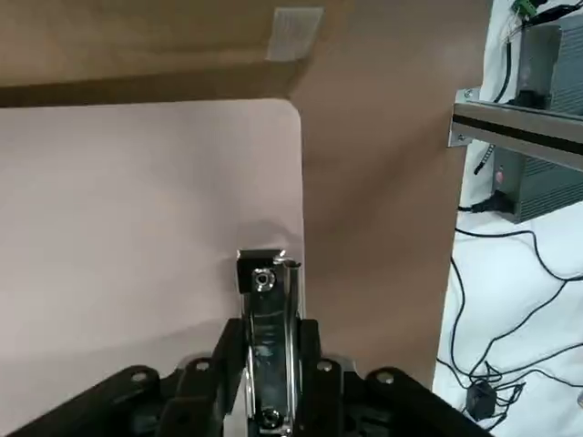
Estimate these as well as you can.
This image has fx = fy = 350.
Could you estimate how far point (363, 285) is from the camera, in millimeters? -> It's about 566 mm away.
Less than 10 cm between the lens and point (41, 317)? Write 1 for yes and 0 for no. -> 0
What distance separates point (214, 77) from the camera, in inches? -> Estimated at 14.9 in.
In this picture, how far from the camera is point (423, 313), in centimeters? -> Looks like 63.6 cm.
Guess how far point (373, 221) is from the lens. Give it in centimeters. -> Around 51.8 cm.
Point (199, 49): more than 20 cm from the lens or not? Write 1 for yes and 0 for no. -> 1
